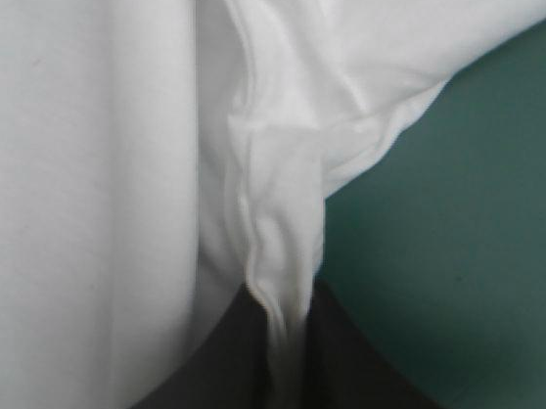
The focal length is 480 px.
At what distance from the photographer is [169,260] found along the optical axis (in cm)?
12.8

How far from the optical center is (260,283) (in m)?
0.11

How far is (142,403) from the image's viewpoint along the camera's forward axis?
0.07 meters

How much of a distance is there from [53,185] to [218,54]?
0.06 meters

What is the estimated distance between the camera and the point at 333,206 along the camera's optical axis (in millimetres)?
132

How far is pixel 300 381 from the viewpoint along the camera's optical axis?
11.3cm

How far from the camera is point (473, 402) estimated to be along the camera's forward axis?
127mm

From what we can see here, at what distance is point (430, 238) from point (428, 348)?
0.095 feet

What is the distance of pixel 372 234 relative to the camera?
5.15 inches

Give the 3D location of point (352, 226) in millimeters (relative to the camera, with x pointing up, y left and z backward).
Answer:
(-6, -22, -131)

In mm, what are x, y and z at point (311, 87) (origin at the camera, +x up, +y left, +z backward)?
(30, -10, -124)

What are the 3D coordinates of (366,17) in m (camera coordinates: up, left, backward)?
(0.048, -0.024, -0.122)

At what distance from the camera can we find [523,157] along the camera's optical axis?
12.8 cm

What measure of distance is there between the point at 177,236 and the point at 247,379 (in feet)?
0.18

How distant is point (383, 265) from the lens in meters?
0.13

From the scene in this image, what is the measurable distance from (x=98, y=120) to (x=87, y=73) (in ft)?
0.04

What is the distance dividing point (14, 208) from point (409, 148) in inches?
4.35

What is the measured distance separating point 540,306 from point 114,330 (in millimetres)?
113
